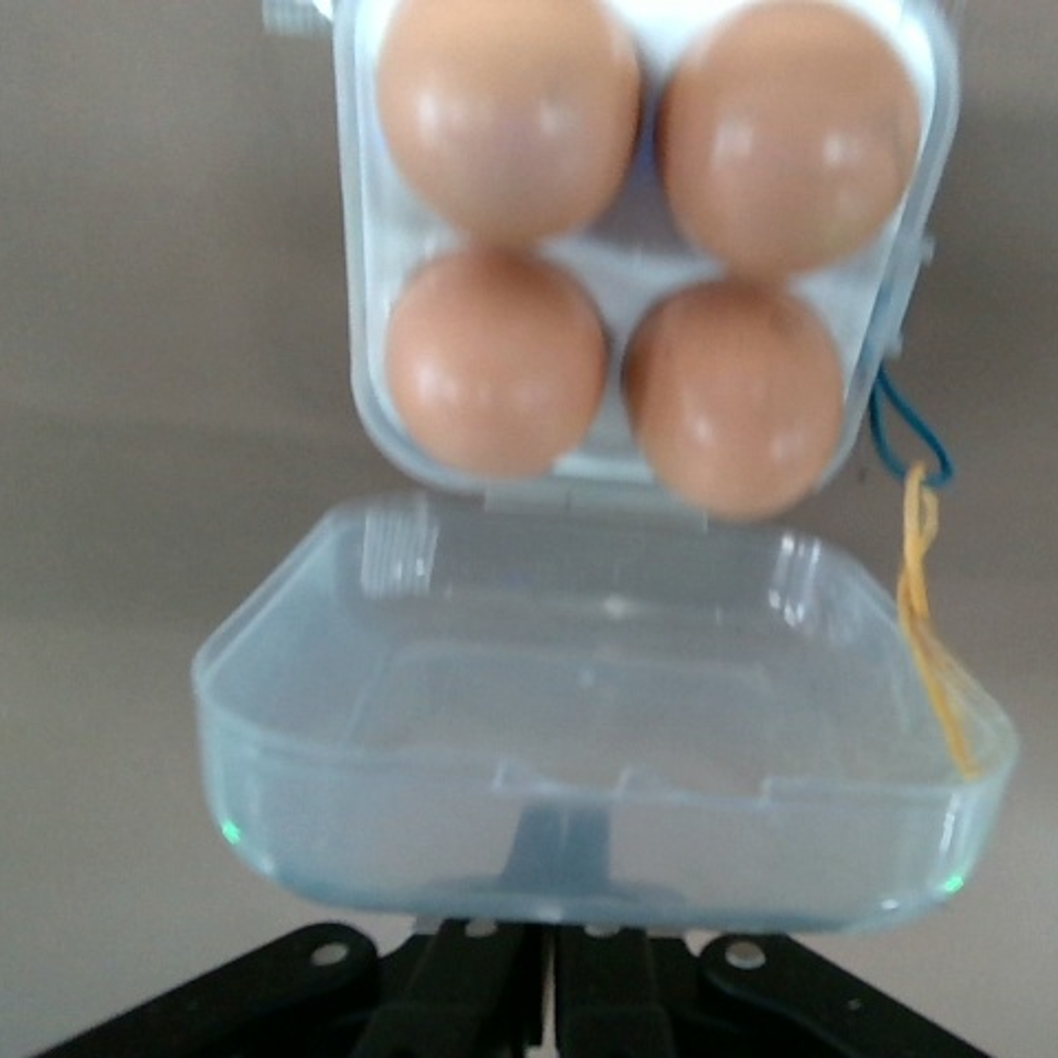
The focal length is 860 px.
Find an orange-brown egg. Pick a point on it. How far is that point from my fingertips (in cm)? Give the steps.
Where the fingertips would meet: pixel (563, 861), depth: about 16.4 cm
Orange-brown egg: pixel (494, 342), depth: about 14.7 cm
Ahead = object depth - fingertip depth = 14.7 - 16.4 = -1.7 cm
Right of the fingertips: about -1.1 cm
Down from the fingertips: about -9.6 cm
Distance = sqrt(ahead^2 + right^2 + down^2) = sqrt((-1.7)^2 + (-1.1)^2 + (-9.6)^2) = 9.8 cm
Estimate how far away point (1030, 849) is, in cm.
33.1
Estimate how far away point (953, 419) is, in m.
0.214
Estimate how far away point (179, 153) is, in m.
0.173
